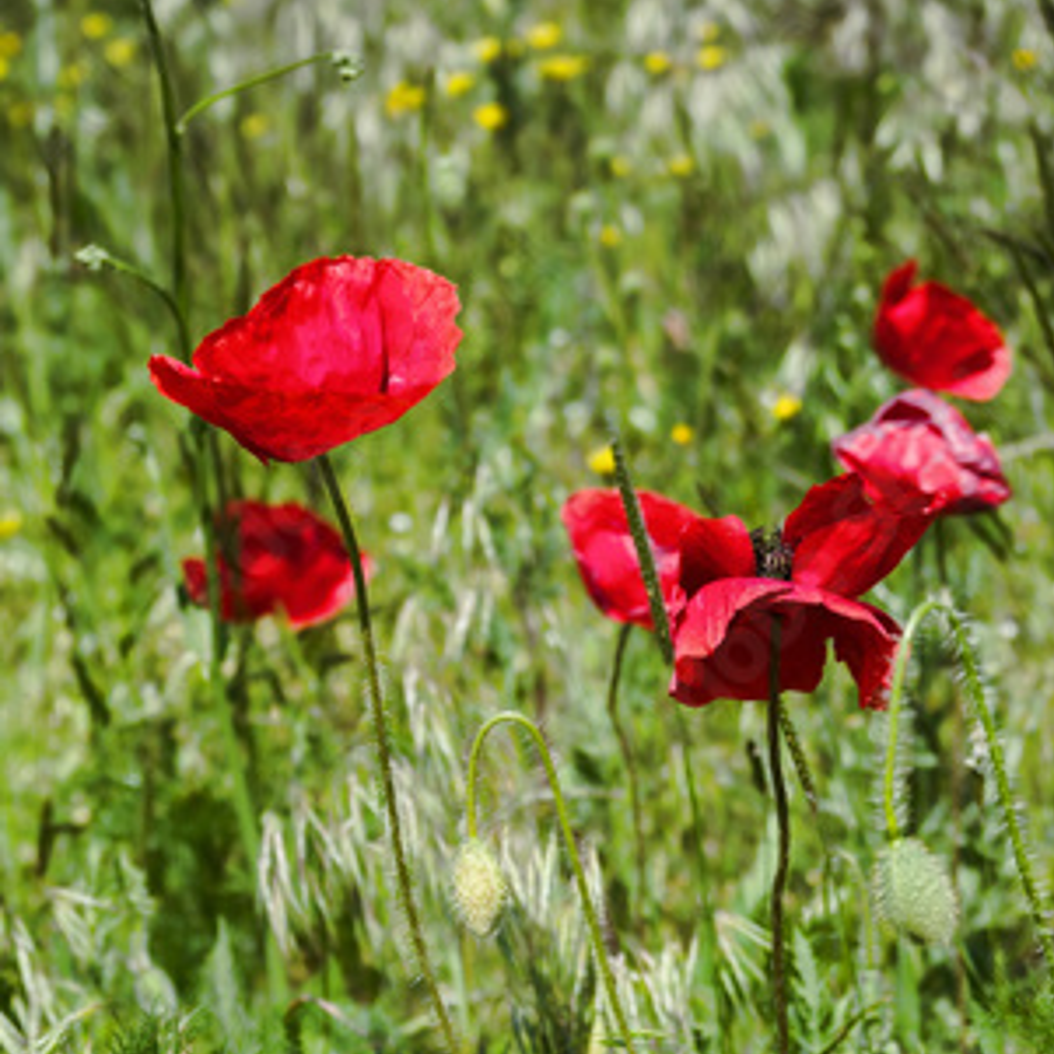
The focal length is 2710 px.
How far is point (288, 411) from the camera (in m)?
0.566
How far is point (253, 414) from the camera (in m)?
0.566
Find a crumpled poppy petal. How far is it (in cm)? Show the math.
Location: (320, 358)
Edge pixels: (173, 400), (456, 306)
Size in the image = √((456 − 173)² + (400 − 306)²) = 298 px
Actual size ≈ 6.3 cm
Depth = focal length × actual size ÷ size in the image = 2710 × 6.3 ÷ 298 = 57.3 cm
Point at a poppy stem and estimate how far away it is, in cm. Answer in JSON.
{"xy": [782, 1031], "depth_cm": 56.2}
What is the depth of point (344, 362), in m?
0.578
